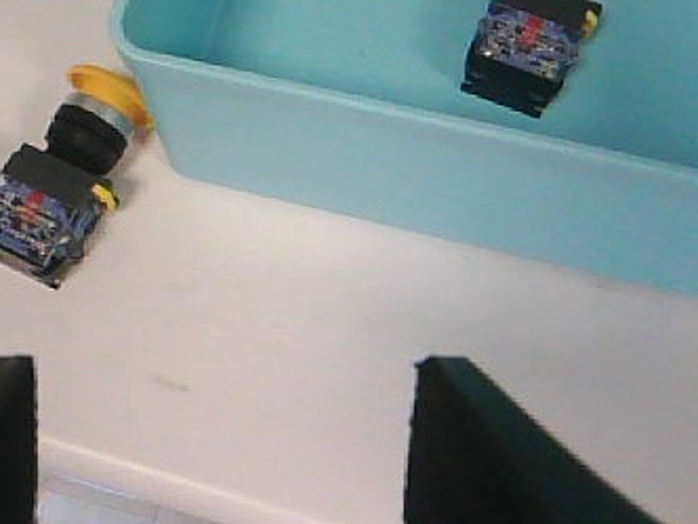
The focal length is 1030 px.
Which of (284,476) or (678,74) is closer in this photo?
(284,476)

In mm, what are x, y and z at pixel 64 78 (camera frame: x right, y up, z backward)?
(-115, 74, -408)

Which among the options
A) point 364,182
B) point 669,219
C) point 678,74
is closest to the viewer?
point 669,219

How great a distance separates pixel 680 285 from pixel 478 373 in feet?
0.985

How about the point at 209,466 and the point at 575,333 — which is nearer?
the point at 209,466

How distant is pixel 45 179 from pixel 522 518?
0.303 metres

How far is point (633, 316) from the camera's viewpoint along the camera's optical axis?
398mm

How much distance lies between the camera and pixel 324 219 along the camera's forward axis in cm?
39.8

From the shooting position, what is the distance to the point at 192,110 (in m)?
0.328

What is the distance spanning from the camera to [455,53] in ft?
1.399

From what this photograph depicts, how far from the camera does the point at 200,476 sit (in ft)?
1.189

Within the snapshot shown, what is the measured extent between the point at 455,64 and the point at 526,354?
120mm

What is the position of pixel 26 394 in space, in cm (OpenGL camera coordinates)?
(-3.3, -1.4, -10.6)

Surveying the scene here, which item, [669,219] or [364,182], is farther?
[364,182]

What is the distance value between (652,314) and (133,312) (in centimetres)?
19.0

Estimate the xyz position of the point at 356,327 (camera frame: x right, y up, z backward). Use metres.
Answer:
(0.002, -0.024, -0.386)

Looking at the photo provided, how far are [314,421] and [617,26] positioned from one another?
0.207 metres

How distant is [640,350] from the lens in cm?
39.5

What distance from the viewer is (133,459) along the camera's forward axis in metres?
0.362

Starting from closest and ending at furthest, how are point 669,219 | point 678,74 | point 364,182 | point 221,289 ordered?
point 669,219 → point 364,182 → point 221,289 → point 678,74

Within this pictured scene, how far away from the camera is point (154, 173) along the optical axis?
0.396 m

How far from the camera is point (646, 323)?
39.8 centimetres

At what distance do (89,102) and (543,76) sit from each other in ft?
0.553
